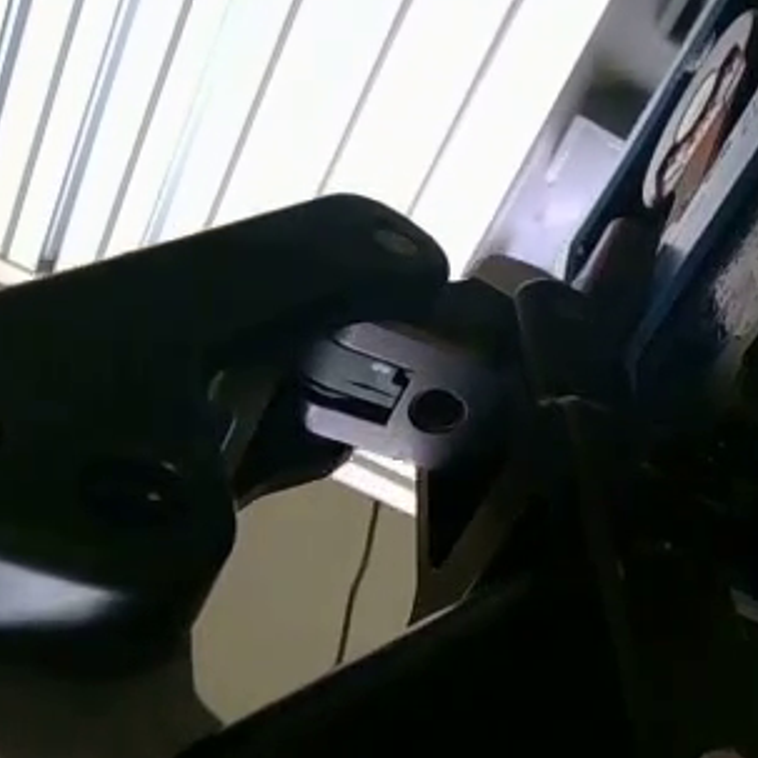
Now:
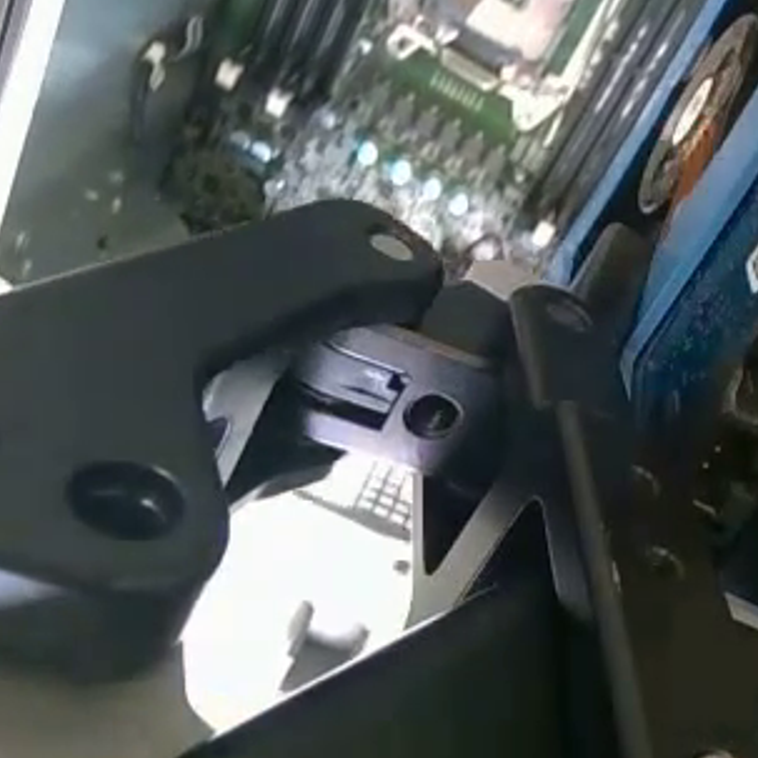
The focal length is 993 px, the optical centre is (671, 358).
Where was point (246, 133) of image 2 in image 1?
out of view
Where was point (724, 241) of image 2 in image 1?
moved
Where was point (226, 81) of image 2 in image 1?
out of view
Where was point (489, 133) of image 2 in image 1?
out of view
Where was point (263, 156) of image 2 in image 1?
out of view
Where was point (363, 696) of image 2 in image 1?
on the gripper
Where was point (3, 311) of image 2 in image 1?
on the gripper
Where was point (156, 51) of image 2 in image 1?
out of view
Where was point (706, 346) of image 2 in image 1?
moved
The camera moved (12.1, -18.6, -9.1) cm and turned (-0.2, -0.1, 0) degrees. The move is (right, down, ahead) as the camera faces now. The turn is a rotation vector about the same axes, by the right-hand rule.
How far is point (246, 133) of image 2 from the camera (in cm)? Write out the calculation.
Same point in image 1: out of view, so can't triangulate
Depth by eye ≈ 40.0 cm
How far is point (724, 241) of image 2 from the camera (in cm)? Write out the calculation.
Same point in image 1: it moved, so can't triangulate
Depth by eye ≈ 12.0 cm
